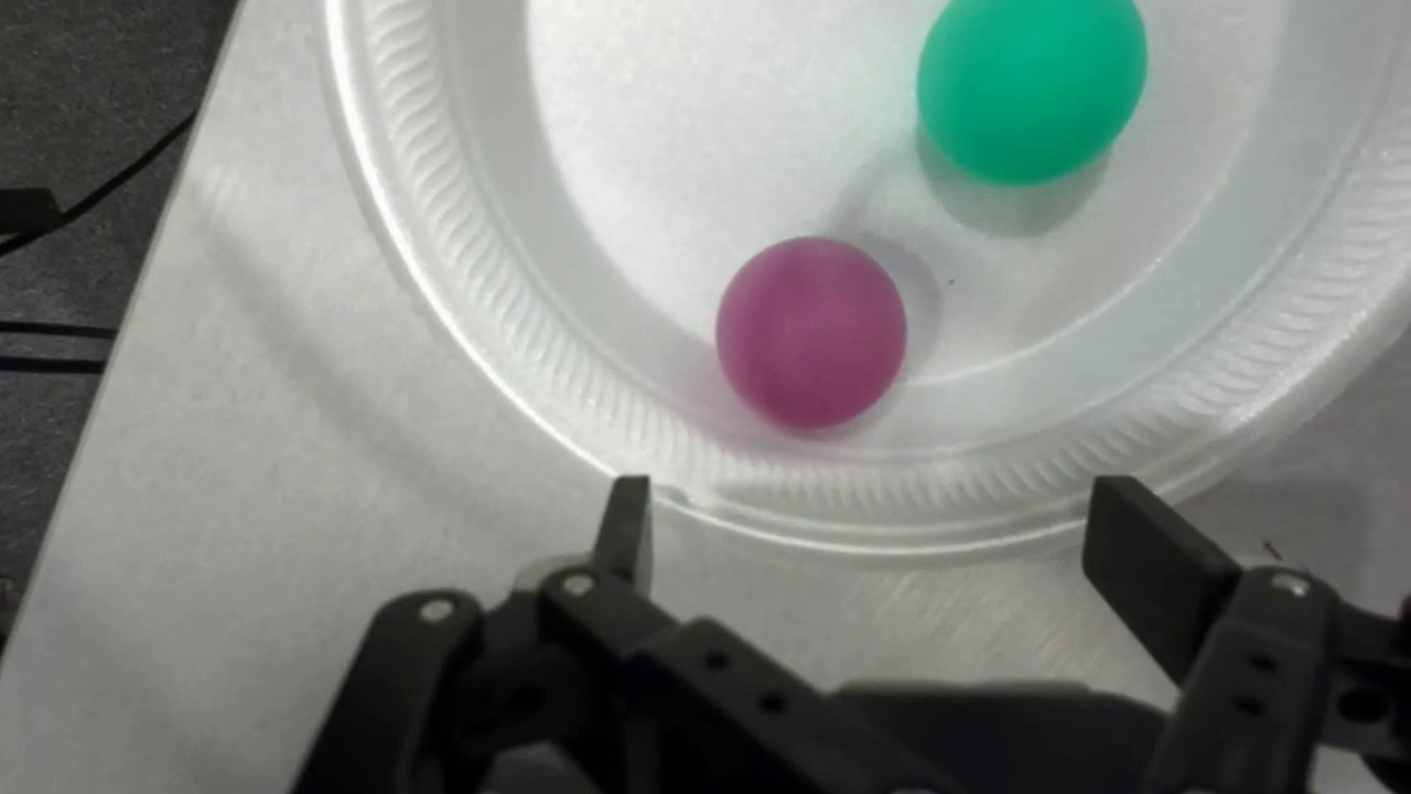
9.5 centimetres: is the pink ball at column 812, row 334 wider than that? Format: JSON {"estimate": false}
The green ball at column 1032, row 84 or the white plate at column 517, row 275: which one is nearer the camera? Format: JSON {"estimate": "green ball"}
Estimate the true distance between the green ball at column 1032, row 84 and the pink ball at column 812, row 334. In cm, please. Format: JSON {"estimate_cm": 5.9}
